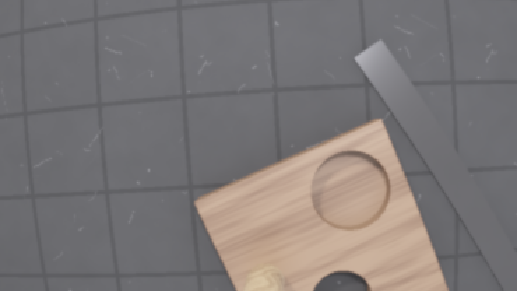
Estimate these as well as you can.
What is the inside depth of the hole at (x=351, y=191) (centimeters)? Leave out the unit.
1.3
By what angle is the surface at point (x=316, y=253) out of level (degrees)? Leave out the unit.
0
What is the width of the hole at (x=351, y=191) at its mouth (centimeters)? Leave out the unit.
5.0
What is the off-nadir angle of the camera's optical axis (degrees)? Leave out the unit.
4
